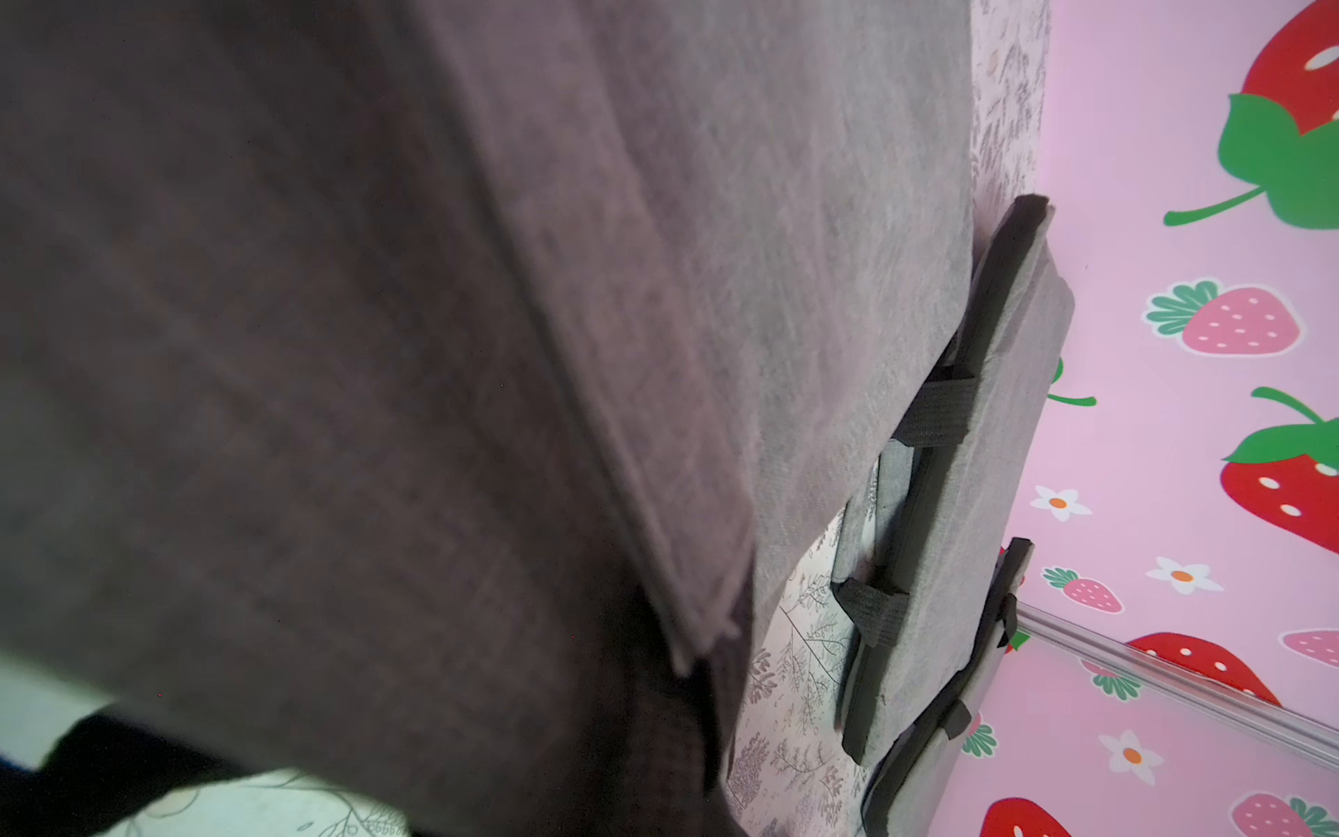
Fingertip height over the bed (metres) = 0.061
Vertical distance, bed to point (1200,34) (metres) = 0.073
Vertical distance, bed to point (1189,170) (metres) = 0.086
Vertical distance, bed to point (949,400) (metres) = 0.028
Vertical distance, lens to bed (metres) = 0.118
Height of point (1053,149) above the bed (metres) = 0.000
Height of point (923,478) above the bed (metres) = 0.022
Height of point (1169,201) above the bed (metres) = 0.079
